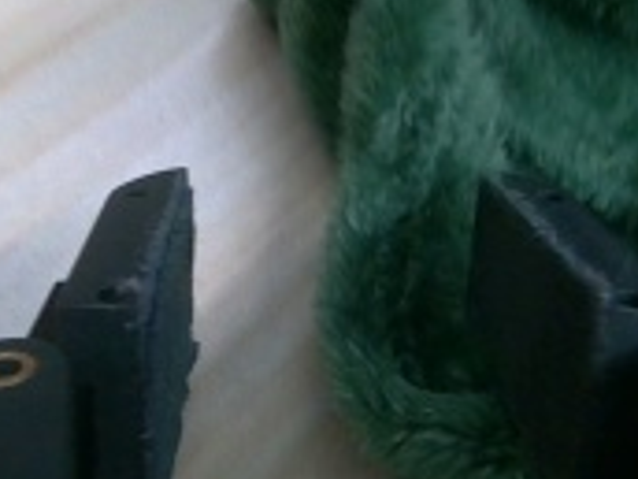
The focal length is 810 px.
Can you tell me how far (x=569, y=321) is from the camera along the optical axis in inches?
3.07

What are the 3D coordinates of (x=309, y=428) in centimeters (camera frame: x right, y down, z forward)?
(-0.2, 2.9, 12.5)

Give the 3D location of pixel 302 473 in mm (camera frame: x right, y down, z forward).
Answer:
(-3, 35, 123)

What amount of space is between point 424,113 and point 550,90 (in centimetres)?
4.4

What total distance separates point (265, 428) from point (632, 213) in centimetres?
6.9

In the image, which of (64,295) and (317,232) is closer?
(64,295)

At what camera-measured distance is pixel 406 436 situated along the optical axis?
11.4cm

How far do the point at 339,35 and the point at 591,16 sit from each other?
4.9cm

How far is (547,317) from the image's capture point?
82 mm

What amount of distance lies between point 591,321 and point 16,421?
49 millimetres

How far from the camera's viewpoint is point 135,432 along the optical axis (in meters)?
0.074

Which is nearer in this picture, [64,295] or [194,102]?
[64,295]

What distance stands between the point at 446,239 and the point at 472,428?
0.025 meters

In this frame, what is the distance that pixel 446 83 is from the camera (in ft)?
0.372

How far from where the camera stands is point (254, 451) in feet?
0.401

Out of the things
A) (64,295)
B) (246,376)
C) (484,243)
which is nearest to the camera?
(64,295)

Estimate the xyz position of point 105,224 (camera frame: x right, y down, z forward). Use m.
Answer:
(-0.023, -0.002, 0.087)

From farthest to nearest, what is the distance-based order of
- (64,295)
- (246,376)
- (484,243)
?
(246,376) → (484,243) → (64,295)

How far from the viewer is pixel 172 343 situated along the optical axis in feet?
0.280

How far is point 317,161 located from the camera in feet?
0.467

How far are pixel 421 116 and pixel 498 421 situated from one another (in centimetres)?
4.2

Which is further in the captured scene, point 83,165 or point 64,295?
point 83,165

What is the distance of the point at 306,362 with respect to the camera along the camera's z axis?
12.9 cm
